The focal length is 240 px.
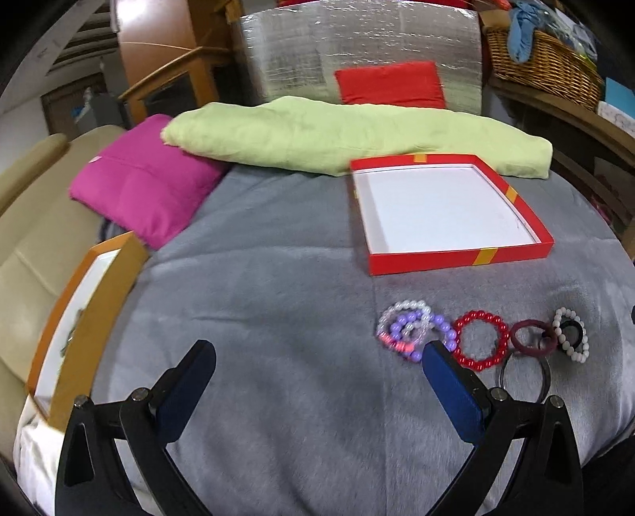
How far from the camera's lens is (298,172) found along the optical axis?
1.512 ft

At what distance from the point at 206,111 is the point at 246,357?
1.639 ft

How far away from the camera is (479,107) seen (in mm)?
681

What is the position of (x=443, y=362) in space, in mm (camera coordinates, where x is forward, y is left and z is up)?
(86, -52, -37)

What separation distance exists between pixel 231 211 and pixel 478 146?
20.22 inches

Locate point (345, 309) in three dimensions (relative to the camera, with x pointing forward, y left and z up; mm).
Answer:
(237, -27, -36)

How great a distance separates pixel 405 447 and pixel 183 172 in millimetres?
559

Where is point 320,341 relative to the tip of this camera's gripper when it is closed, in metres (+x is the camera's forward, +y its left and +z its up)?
(0.085, -0.003, -0.028)

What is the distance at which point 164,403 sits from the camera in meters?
0.061

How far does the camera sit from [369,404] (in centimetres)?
17.0

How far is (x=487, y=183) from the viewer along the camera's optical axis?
0.347 m

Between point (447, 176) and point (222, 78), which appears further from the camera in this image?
point (222, 78)

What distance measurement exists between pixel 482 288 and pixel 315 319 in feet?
0.598

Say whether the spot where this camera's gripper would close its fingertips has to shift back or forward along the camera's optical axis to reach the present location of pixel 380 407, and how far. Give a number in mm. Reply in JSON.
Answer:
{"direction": "forward", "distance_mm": 37}

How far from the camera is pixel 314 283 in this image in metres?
0.267

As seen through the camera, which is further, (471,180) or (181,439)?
(471,180)

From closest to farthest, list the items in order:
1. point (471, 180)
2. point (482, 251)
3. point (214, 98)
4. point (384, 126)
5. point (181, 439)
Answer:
point (181, 439), point (482, 251), point (471, 180), point (384, 126), point (214, 98)

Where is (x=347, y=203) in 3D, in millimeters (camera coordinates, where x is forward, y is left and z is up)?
(370, -47, 108)

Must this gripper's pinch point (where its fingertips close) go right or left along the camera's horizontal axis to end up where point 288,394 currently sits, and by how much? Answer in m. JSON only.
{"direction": "left", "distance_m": 0.024}

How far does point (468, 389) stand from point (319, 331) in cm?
16.6

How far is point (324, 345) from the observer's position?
8.34 inches

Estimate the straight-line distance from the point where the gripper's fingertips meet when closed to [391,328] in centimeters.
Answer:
10.1

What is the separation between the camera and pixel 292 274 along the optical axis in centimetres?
28.0

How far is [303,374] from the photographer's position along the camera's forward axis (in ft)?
0.641

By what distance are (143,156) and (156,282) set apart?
30.9 cm

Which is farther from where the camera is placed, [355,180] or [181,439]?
[355,180]

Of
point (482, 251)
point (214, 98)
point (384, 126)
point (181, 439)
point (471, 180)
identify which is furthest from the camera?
point (214, 98)
